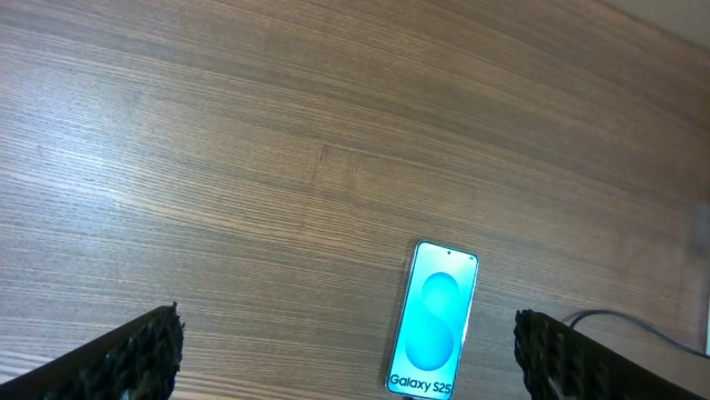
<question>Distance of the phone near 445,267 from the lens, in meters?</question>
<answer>Approx. 0.359 m.</answer>
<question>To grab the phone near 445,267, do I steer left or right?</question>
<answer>Right.</answer>
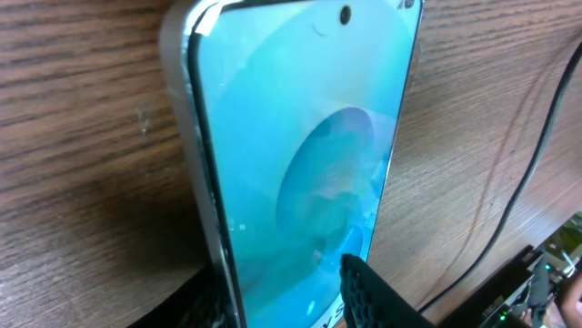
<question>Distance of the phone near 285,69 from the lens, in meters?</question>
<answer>Approx. 0.058 m.</answer>
